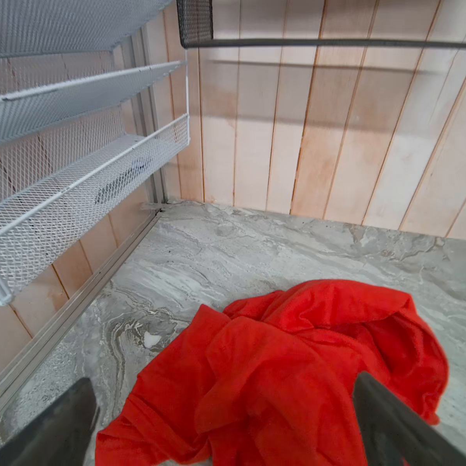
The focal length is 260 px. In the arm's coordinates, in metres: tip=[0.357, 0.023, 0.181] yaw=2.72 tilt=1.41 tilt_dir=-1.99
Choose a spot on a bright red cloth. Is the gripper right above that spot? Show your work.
Bright red cloth: pixel (301, 354)
Going straight down, the gripper lands: below the picture
Error right in the picture ≈ 0.058 m
Error up in the picture ≈ 0.061 m
Picture right, in the arm's axes = (cos(yaw), sin(yaw)) = (cos(2.72), sin(2.72)) = (-0.912, 0.409)
Picture up, in the arm's axes = (-sin(yaw), cos(yaw)) = (-0.409, -0.912)
Move = error right × picture right + error up × picture up = 0.058 × (-0.912, 0.409) + 0.061 × (-0.409, -0.912) = (-0.078, -0.032) m
Goal = tip + move = (0.357, 0.023) + (-0.078, -0.032) = (0.279, -0.009) m
Distance to move = √((-0.078)² + (-0.032)²) = 0.084 m
Lined up (within 0.02 m)? 0.084 ≥ 0.02, so no
